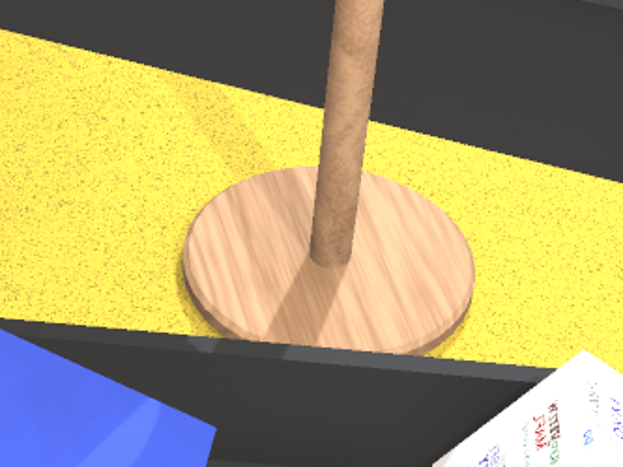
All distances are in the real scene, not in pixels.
point (221, 460) → point (399, 359) length: 4 inches
point (326, 204) camera distance: 34 inches
3D dist point (135, 254) to point (176, 269): 1 inch
